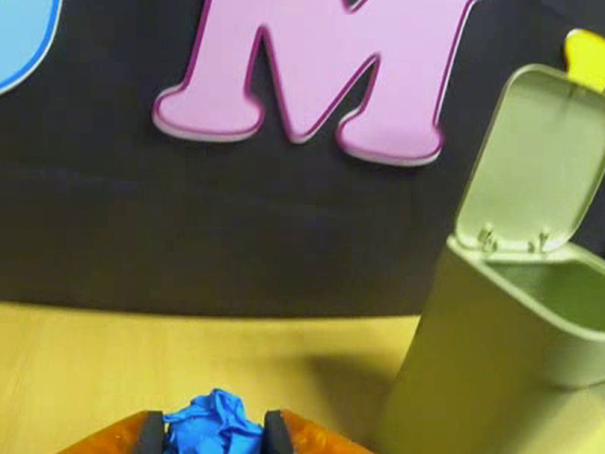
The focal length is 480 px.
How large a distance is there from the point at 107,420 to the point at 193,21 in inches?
18.39

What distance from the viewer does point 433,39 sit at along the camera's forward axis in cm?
50.8

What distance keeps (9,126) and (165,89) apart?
0.545 feet

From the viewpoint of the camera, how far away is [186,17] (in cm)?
40.5

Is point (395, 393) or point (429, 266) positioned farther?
point (429, 266)

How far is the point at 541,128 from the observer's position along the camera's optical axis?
0.41 metres

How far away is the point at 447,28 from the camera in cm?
50.6

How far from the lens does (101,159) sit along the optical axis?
0.45 metres

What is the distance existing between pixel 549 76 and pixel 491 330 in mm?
263

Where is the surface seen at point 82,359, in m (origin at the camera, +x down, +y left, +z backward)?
(0.186, 0.256, -0.504)

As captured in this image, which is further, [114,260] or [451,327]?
[114,260]

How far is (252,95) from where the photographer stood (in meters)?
0.47

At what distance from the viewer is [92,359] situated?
0.51m

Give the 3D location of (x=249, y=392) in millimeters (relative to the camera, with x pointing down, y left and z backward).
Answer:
(223, 56, -531)

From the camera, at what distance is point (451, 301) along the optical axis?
0.40 meters

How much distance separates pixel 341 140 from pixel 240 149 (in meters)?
0.12
